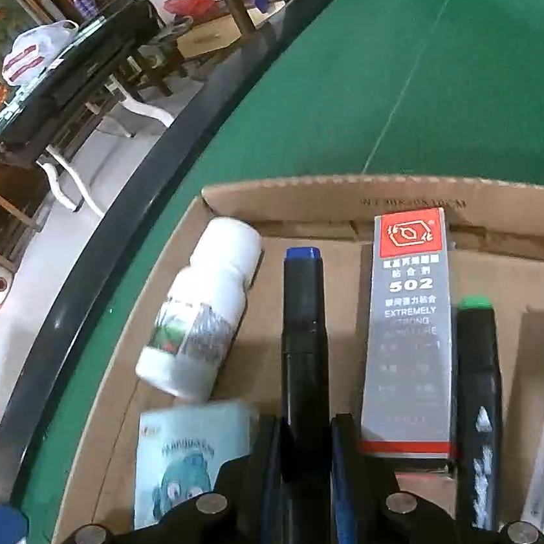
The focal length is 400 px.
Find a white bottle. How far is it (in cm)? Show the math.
Position in the image: (198, 317)
Edges: (168, 292), (239, 321)
Apparent size = sqrt((239 - 168)^2 + (321 - 292)^2) = 77 px
Real size: about 3.3 cm
Depth = focal length * real size / apparent size = 400 * 3.3 / 77 = 17.1 cm
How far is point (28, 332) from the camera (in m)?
1.563
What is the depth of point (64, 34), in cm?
103.7
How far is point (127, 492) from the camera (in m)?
0.165
